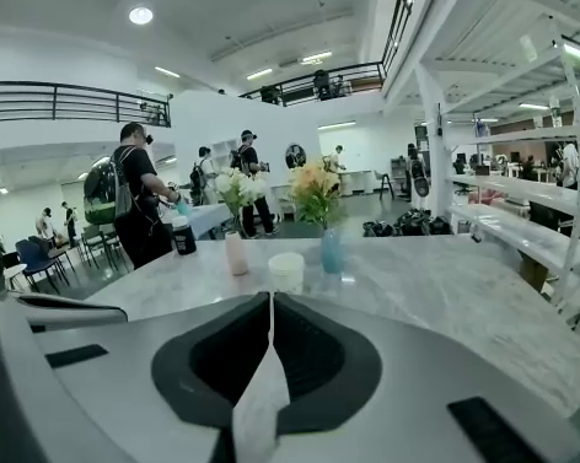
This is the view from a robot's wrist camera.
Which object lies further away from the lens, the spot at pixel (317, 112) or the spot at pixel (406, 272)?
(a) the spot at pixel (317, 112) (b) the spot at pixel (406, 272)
a
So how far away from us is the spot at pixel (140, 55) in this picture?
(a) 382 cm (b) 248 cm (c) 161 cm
b
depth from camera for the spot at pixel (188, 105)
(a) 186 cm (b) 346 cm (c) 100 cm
b
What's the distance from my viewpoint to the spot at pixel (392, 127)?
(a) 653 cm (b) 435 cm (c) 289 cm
b
